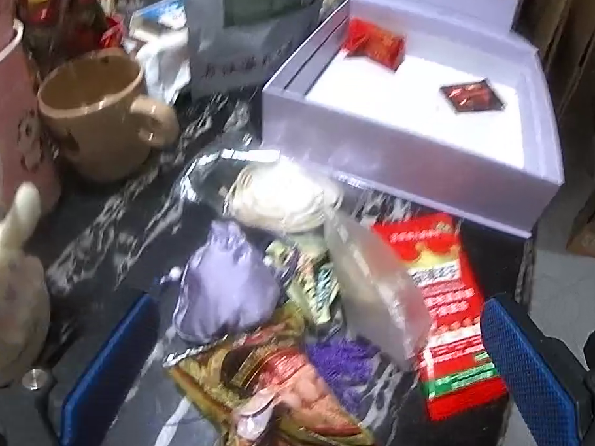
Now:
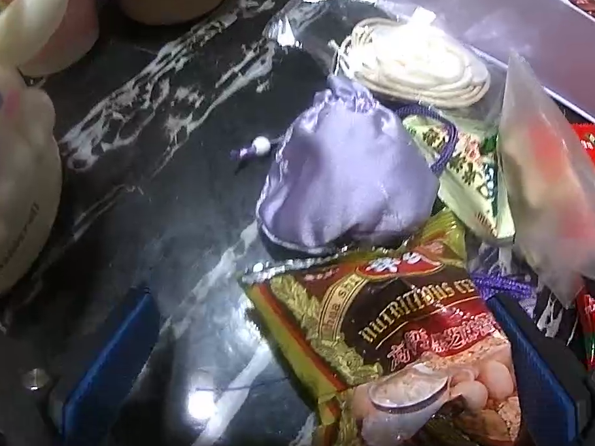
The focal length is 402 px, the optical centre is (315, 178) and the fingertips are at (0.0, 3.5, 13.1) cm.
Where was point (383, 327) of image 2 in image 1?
[245, 375]
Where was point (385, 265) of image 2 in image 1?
[239, 341]
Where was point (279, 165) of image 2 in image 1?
[183, 288]
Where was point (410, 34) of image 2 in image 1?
[277, 175]
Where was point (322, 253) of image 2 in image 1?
[209, 341]
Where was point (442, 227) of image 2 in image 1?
[289, 313]
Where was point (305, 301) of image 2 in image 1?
[199, 369]
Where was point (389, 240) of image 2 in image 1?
[248, 329]
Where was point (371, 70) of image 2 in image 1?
[248, 209]
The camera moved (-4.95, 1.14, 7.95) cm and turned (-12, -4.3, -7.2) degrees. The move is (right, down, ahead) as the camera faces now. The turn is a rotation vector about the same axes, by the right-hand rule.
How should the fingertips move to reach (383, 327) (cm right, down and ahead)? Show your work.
In image 1: (245, 375)
Lens distortion: too large to triangulate
Depth by eye ≈ 10.0 cm
Right of the camera ≈ 1.8 cm
Down from the camera ≈ 3.9 cm
Offset = (right, down, depth) - fingertips = (1.8, 3.9, 10.0) - (0.0, 3.5, 13.1) = (1.8, 0.4, -3.1) cm
Between the fingers? maybe
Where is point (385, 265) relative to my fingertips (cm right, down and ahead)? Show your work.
In image 1: (239, 341)
Lens distortion: too large to triangulate
Depth by eye ≈ 11.3 cm
Right of the camera = (x - centre x) * depth / focal length = (385 - 315) * 11.3 / 402 = 2.0 cm
Down from the camera = (y - centre y) * depth / focal length = (265 - 178) * 11.3 / 402 = 2.4 cm
Offset = (right, down, depth) - fingertips = (2.0, 2.4, 11.3) - (0.0, 3.5, 13.1) = (2.0, -1.1, -1.8) cm
Between the fingers? maybe
